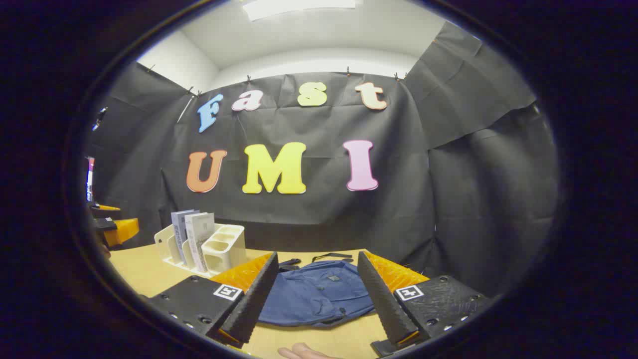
Input: Estimate the camera's range to the spot at (334, 259). [meters]
Output: roughly 0.738 meters
Input: What's the z-distance of the spot at (427, 138) from the camera? [meters]
Output: roughly 0.698 meters
Input: How long would a straight line from the spot at (334, 259) to the spot at (318, 138) be? [meters]
Output: roughly 0.717 meters
Input: What's the depth to the spot at (253, 196)? [meters]
Output: roughly 0.846 meters
Input: How far into the scene is the spot at (279, 137), counting from the camera? [meters]
Output: roughly 0.872 meters
